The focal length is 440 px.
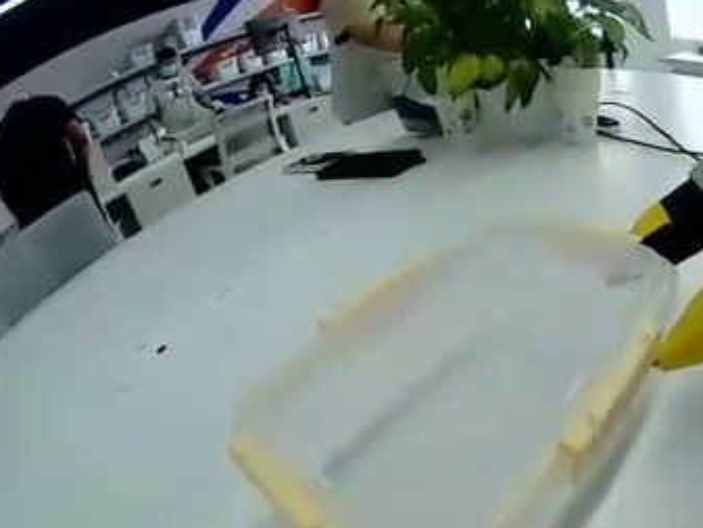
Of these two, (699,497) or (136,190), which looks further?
(136,190)

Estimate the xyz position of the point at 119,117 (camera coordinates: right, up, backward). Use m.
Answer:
(-2.737, 1.834, -4.500)

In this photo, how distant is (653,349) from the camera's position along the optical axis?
13.6cm

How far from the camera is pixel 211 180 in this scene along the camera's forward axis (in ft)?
9.523

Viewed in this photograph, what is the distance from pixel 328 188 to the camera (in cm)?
62.3

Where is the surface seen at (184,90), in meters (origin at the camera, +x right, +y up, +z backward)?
(-1.822, 1.927, -4.283)

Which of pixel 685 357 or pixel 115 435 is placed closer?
pixel 685 357

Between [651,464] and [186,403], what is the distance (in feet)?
0.930

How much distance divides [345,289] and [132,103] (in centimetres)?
535.6

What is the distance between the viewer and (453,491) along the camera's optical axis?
0.519ft

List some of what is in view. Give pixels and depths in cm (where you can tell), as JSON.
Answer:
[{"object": "clear rectangular plastic food container", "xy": [459, 405]}, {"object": "round white table", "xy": [71, 466], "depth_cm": 26.2}]

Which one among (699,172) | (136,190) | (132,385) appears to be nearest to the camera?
(699,172)

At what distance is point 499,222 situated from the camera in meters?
0.382

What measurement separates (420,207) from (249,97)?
4693mm

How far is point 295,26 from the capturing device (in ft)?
12.949

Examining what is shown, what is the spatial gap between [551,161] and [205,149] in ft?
8.934

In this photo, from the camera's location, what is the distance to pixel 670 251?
0.171 meters

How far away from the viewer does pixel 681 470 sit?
13.2 centimetres
